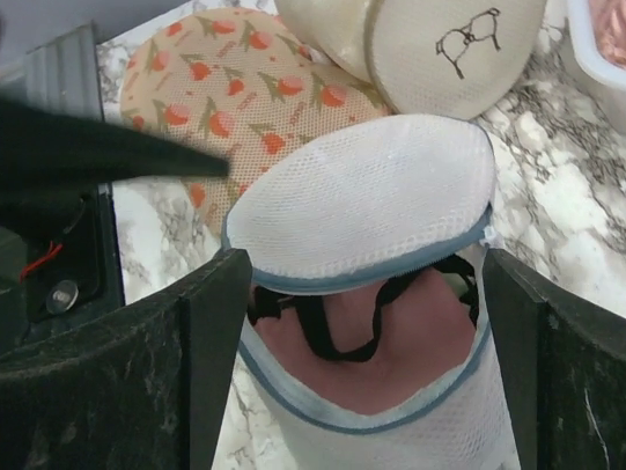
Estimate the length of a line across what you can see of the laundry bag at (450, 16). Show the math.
Physical size ~ 20.7 cm
Edges: (282, 16), (542, 16)
Apparent size = 542 - 282 = 260 px
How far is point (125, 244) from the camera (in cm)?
44.9
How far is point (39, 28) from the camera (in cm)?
61.5
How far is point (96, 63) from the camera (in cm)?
59.1
